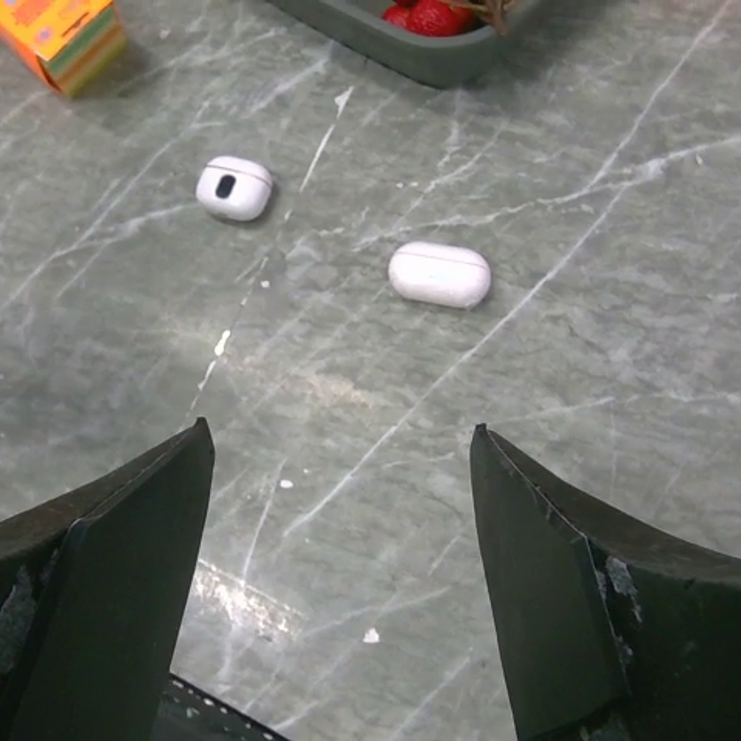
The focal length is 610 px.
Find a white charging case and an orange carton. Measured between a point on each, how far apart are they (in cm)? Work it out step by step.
White charging case: pixel (233, 189), depth: about 43.5 cm
Orange carton: pixel (65, 39), depth: about 43.3 cm
Difference in the image plane: about 16.3 cm
Depth difference = 43.5 - 43.3 = 0.2 cm
Distance = sqrt(difference in the image plane^2 + depth difference^2) = sqrt(16.3^2 + 0.2^2) = 16.3 cm
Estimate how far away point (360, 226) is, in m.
0.44
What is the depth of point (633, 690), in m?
0.06
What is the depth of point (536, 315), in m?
0.40
